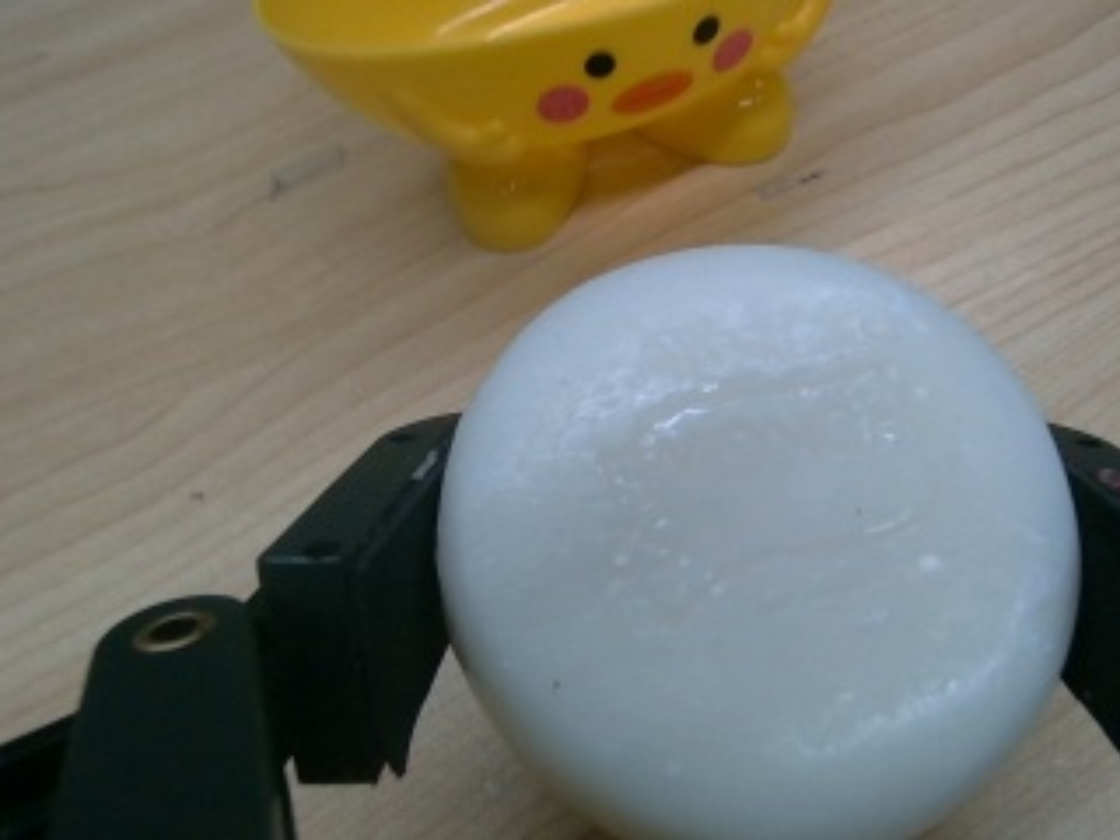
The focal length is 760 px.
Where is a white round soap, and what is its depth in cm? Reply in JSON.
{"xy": [757, 561], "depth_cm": 7.2}
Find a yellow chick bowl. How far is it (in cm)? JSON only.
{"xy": [512, 78], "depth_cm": 13.3}
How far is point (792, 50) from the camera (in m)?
0.157
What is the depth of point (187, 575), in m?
0.147
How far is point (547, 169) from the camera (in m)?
0.172
